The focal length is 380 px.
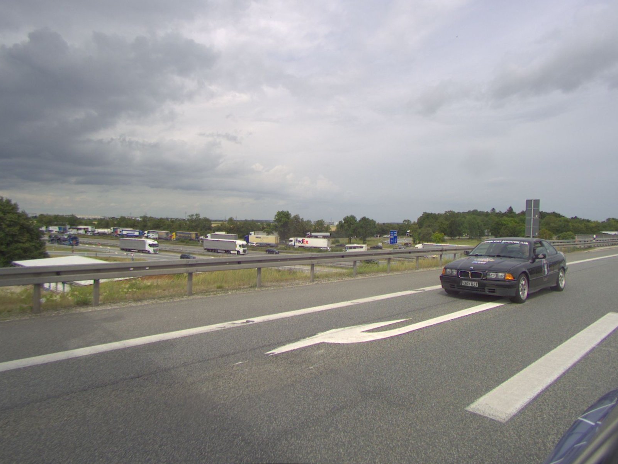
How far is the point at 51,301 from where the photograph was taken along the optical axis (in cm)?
767

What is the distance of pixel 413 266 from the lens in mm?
16325

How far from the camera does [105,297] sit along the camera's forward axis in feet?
26.8

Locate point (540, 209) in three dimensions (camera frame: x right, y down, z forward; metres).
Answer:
(16.16, -1.50, 28.14)

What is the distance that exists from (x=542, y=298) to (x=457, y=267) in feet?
5.88

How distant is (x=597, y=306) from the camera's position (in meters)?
7.98

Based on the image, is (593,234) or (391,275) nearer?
(391,275)

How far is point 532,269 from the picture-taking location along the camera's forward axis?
339 inches

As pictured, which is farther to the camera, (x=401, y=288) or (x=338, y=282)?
(x=338, y=282)

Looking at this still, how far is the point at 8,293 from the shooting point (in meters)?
8.74

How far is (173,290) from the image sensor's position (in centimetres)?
991

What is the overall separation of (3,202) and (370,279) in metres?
89.4

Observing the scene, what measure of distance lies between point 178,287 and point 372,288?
518 centimetres

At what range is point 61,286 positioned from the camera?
32.2 ft

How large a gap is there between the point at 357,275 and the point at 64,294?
336 inches

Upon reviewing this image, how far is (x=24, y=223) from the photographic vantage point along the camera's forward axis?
7523 cm

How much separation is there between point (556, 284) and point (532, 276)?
2.24 m

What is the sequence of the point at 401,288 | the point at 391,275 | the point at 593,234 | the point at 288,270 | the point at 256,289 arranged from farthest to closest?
the point at 593,234
the point at 288,270
the point at 391,275
the point at 401,288
the point at 256,289

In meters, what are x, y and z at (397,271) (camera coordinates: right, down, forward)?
(3.14, 1.37, 14.05)

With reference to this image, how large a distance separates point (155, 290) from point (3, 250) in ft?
267

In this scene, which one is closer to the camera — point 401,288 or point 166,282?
point 401,288

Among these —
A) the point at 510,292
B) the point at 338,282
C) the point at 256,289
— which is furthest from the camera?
the point at 338,282

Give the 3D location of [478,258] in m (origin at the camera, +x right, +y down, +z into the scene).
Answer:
(3.81, 0.58, 8.97)
